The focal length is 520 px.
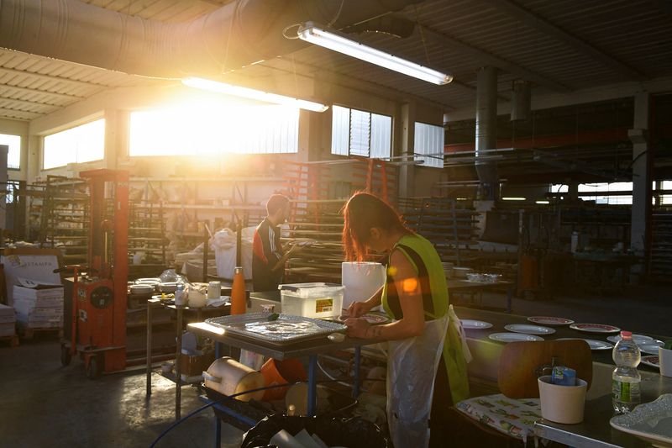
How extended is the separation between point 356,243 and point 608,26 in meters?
8.86

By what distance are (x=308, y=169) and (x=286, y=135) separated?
1046 mm

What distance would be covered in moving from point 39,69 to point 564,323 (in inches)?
511

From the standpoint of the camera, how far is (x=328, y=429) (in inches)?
78.1

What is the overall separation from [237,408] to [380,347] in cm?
108

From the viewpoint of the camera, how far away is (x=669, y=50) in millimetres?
10375

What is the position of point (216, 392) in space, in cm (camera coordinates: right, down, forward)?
(-60, 85, 261)

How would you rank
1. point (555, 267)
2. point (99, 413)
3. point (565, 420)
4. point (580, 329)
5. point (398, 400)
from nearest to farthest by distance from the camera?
point (565, 420)
point (398, 400)
point (580, 329)
point (99, 413)
point (555, 267)

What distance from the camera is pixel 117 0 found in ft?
27.3

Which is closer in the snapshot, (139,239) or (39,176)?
(139,239)

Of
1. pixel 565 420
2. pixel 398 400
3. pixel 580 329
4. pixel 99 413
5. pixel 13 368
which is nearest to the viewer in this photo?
pixel 565 420

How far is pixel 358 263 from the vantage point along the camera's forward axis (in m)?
2.94

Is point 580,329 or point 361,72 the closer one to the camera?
point 580,329

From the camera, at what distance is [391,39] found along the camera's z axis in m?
9.83

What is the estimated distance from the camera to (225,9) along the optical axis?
236 inches

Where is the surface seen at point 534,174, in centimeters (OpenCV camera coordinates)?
(725, -181, 1900)

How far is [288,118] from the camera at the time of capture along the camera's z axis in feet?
38.9

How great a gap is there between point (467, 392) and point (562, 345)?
0.64m

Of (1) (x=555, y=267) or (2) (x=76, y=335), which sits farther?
(1) (x=555, y=267)

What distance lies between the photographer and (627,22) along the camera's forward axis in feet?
29.4

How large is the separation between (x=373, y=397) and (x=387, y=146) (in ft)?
36.6

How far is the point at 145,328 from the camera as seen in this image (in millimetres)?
7090

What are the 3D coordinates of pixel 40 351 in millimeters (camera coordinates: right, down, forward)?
(-3356, 1451, 5914)
